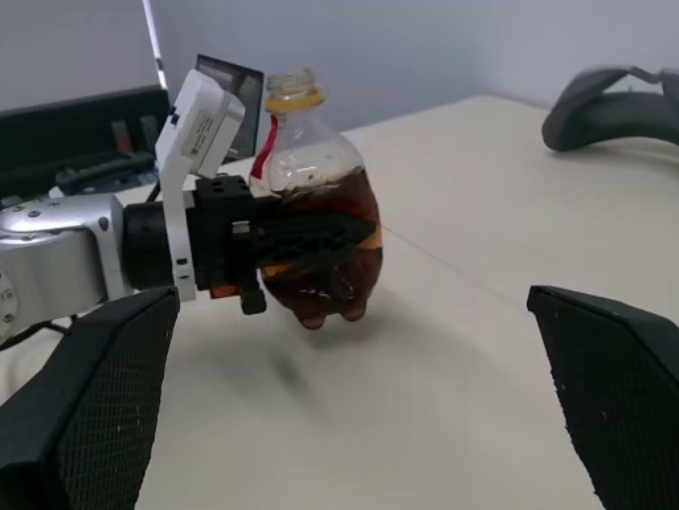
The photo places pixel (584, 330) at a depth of 3.5 in.
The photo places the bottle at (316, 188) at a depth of 11.1 in.
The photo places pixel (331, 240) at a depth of 11.3 in.
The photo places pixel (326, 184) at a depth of 11.1 in.
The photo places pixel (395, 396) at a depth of 11.6 in.
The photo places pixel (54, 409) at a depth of 2.3 in.
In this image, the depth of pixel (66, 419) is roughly 2.3 in.
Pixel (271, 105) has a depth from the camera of 11.5 in.
